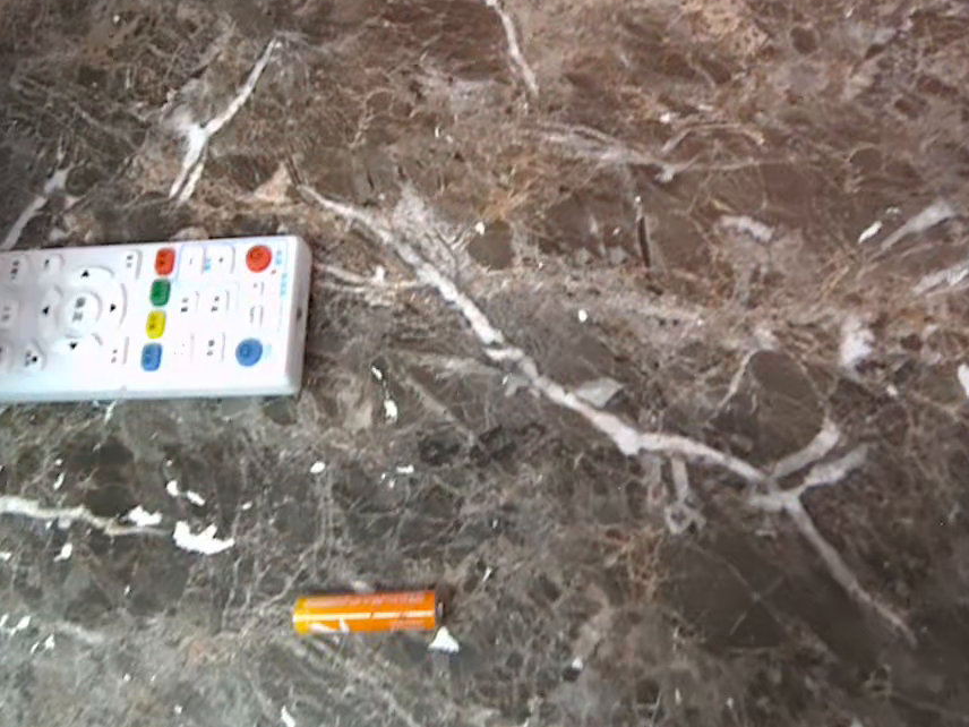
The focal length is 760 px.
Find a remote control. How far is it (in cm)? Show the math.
Location: (138, 321)
Edges: (59, 246), (63, 399)
Span in the image = √((63 − 59)² + (399 − 246)²) = 153 px
Physical span ≈ 5.1 cm
Depth = focal length × physical span / span in the image = 760 × 5.1 / 153 = 25.3 cm
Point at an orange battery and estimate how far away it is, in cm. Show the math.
Location: (357, 613)
Edges: (293, 617), (440, 609)
Span in the image = √((440 − 293)² + (617 − 609)²) = 147 px
Physical span ≈ 4.4 cm
Depth = focal length × physical span / span in the image = 760 × 4.4 / 147 = 22.7 cm
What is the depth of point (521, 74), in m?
0.269
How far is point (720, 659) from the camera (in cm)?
20.7
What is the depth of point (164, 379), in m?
0.242
